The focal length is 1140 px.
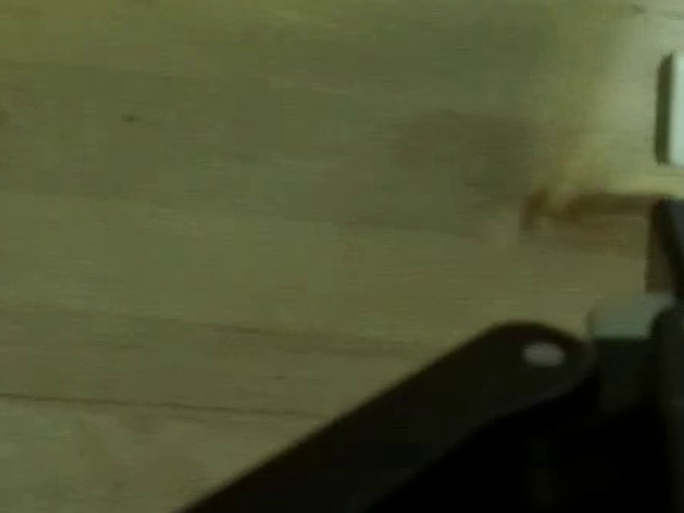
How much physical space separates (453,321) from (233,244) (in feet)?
0.130

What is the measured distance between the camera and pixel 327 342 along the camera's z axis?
204mm

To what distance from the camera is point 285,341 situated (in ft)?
0.670

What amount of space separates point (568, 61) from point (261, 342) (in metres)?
0.075

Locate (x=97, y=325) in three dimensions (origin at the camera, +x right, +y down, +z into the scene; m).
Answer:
(-0.041, 0.011, 0.205)

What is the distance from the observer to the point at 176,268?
0.197 meters

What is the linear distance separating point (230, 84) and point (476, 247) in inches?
1.91

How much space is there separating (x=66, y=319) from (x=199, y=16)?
0.064 meters

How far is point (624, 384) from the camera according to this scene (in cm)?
12.4

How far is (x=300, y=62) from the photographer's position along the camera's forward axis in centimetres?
17.3

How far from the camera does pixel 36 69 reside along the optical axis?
178mm

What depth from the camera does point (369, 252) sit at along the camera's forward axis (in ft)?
0.630

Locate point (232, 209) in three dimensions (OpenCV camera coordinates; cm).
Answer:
(-1.7, -0.8, 18.9)

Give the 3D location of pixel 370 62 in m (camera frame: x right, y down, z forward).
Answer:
(0.004, -0.029, 0.172)

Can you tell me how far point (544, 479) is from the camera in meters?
0.122

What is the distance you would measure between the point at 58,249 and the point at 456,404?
0.340 ft

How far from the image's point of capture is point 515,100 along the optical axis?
17.3cm
